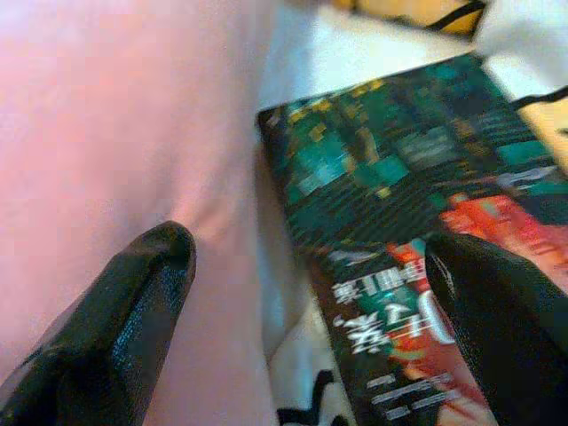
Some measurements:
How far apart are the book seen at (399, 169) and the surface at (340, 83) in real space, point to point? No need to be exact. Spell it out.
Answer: nine centimetres
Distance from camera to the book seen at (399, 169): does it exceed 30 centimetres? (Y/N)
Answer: N
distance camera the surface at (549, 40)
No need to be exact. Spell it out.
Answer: nineteen centimetres
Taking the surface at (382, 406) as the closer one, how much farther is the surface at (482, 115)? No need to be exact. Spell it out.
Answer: six centimetres
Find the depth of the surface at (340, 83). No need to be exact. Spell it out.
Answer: twenty-five centimetres
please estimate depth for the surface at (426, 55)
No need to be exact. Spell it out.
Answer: twenty-five centimetres
